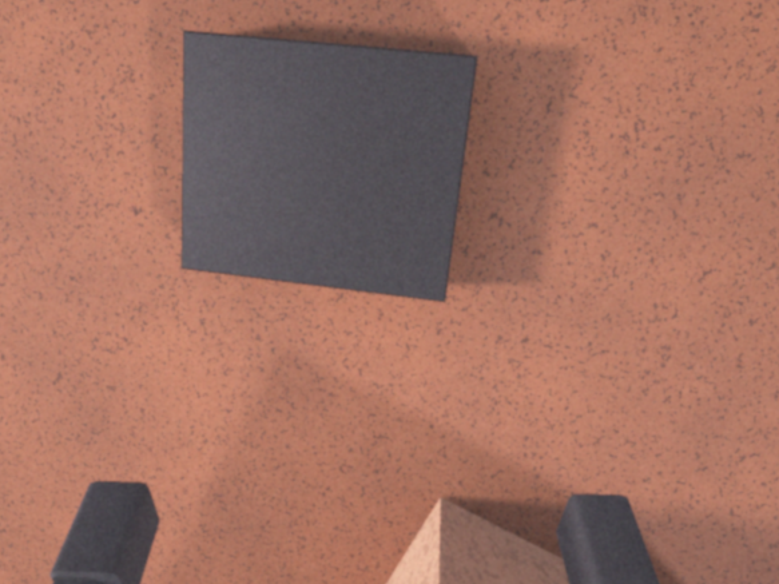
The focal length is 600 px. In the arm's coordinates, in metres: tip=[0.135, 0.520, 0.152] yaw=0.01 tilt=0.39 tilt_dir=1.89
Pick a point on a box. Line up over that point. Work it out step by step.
Box: pixel (322, 162)
Going straight down, the gripper lands at: (407, 290)
Gap right in the picture ≈ -0.029 m
Gap up in the picture ≈ 0.047 m
Picture right, in the arm's axes = (cos(yaw), sin(yaw)) = (cos(0.01), sin(0.01)) = (1.000, 0.010)
Picture up, in the arm's axes = (-sin(yaw), cos(yaw)) = (-0.010, 1.000)
Move = gap right × picture right + gap up × picture up = -0.029 × (1.000, 0.010) + 0.047 × (-0.010, 1.000) = (-0.029, 0.047) m
Goal = tip + move = (0.135, 0.520) + (-0.029, 0.047) = (0.106, 0.567) m
Length of the move = √((-0.029)² + 0.047²) = 0.055 m
Lined up to begin with (within 0.02 m)? 0.055 ≥ 0.02, so no
